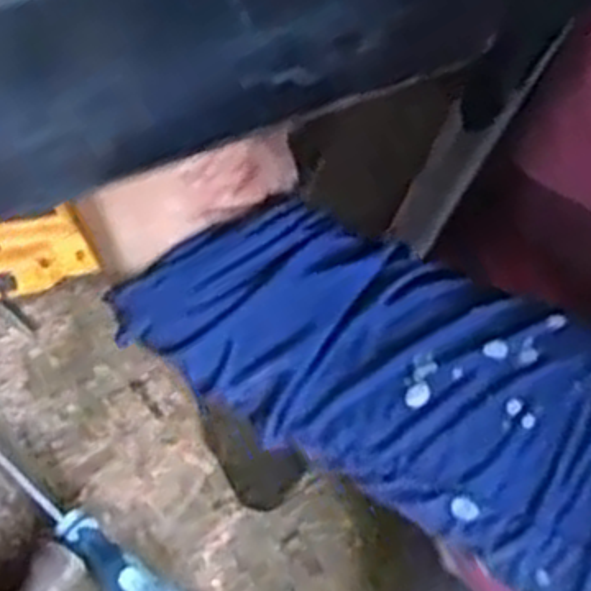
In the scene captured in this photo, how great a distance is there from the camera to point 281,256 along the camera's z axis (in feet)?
1.057

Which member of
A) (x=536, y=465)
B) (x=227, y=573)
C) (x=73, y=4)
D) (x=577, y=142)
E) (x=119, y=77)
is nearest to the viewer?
(x=73, y=4)

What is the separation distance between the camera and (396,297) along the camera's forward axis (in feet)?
1.058

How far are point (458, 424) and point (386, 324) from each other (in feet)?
0.103

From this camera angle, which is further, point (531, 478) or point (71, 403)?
point (71, 403)

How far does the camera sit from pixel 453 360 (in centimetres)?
31.4

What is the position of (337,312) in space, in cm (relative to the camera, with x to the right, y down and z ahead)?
(1.0, 0.4, 31.9)

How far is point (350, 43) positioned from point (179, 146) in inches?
1.89

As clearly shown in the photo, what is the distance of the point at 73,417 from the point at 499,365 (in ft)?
1.233

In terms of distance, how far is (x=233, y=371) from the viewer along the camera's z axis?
319 millimetres

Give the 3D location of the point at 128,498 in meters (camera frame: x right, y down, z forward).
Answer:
(-0.085, 0.102, 0.625)

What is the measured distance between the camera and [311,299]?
0.319 m

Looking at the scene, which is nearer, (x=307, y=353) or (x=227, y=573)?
(x=307, y=353)

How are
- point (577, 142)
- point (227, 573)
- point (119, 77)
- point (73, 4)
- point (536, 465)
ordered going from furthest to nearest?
point (227, 573) → point (577, 142) → point (536, 465) → point (119, 77) → point (73, 4)

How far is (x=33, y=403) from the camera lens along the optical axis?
0.647 m

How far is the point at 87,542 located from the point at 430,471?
1.046 ft

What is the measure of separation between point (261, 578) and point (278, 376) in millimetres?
325

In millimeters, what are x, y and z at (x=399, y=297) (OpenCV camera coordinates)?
(27, 0, 323)

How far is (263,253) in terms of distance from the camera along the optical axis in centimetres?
32.2

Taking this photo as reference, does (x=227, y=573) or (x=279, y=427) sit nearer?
(x=279, y=427)

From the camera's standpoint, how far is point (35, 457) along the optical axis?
0.632 m

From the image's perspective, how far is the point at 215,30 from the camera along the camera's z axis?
0.265 m

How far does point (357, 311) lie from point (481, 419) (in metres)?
0.041
